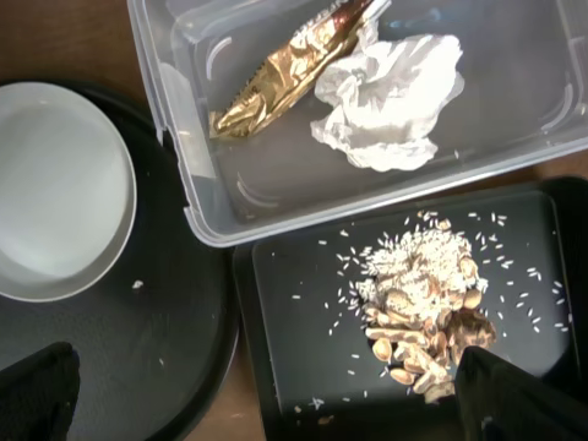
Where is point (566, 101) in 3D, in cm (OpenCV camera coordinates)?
(21.5, -9.5, 32.8)

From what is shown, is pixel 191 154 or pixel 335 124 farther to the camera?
pixel 335 124

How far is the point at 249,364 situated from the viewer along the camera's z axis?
13.56 inches

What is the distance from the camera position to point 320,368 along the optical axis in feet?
1.121

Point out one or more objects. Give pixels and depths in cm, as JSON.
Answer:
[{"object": "gold wrapper", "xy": [287, 67], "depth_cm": 30.8}, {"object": "small black tray", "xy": [550, 233], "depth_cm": 33.4}, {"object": "plate", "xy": [37, 190], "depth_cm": 34.0}, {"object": "white napkin", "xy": [391, 83], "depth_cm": 27.9}, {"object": "round tray", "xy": [158, 355], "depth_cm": 34.5}, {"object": "tub", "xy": [562, 110], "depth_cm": 32.8}]

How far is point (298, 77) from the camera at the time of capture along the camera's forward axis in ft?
1.024

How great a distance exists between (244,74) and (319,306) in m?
0.206

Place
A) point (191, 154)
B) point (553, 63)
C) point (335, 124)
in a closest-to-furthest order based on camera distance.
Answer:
point (191, 154) → point (335, 124) → point (553, 63)

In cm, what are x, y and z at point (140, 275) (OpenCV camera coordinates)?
(-13.6, 4.8, 34.3)

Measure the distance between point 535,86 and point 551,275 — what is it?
0.499ft

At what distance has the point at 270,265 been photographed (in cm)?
34.0

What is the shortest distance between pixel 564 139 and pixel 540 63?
6.4cm

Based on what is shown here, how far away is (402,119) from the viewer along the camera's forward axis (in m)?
0.281

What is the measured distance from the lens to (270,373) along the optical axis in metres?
0.341

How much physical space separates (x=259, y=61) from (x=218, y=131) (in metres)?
0.070

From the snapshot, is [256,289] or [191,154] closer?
[191,154]

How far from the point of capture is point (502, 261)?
33.5cm

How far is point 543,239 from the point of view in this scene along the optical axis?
0.334 meters
